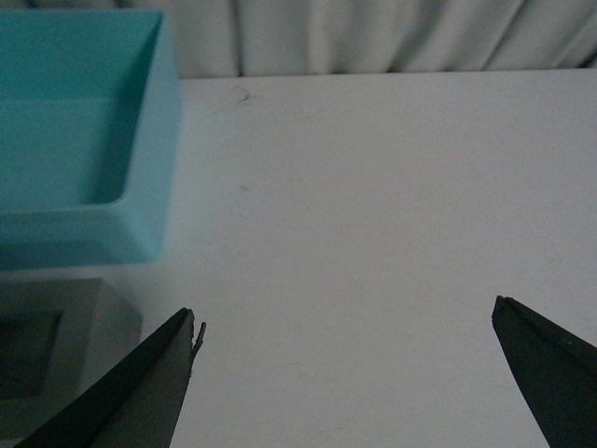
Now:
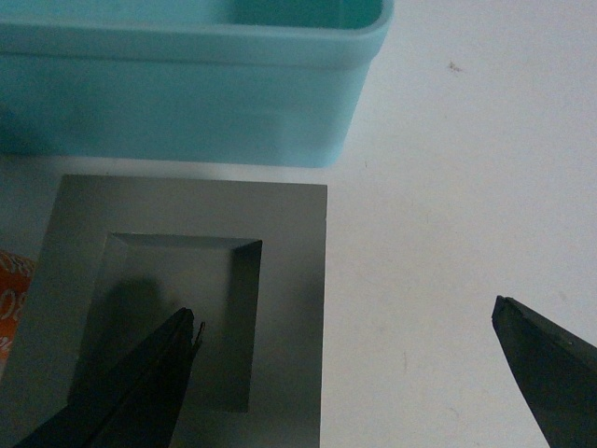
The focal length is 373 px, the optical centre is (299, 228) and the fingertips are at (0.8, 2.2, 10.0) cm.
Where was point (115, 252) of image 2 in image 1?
out of view
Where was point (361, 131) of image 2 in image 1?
[179, 235]
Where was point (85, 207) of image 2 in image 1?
out of view
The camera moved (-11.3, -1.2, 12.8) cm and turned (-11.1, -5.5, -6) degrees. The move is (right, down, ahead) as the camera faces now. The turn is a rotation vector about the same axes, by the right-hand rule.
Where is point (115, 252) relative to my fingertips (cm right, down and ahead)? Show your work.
Match in image 1: out of view, so can't triangulate
Depth ≈ 12.4 cm
Right of the camera = (x - centre x) × depth / focal length = (115 - 299) × 12.4 / 373 = -6.1 cm
Down from the camera = (y - centre y) × depth / focal length = (252 - 228) × 12.4 / 373 = 0.8 cm
Offset = (right, down, depth) - fingertips = (-6.1, 0.8, 12.4) - (0.8, 2.2, 10.0) = (-6.9, -1.4, 2.4) cm
Between the fingers? no
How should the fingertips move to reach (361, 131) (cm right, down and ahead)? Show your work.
Match in image 1: (179, 235)
Lens distortion: small
Corrected for the turn = (179, 235) rotated by (11.1, 5.5, 6) degrees = (219, 152)
Shift in x = 219 - 361 = -142 px
Pixels from centre = 219 - 299 = -80 px
Depth = (focal length × move right - pixels from centre × move ahead) / shift = (373 × (-11.3) - (-80) × 12.8) / (-142) = (-4214.9 - (-1024)) / (-142) = -3190.9 / (-142) = 22.5 cm
Right of the camera = (x - centre x) × depth / focal length = (361 - 299) × 22.5 / 373 = 3.7 cm
Down from the camera = (y - centre y) × depth / focal length = (131 - 228) × 22.5 / 373 = -5.9 cm
Offset = (right, down, depth) - fingertips = (3.7, -5.9, 22.5) - (0.8, 2.2, 10.0) = (2.9, -8.1, 12.5) cm
Between the fingers? no
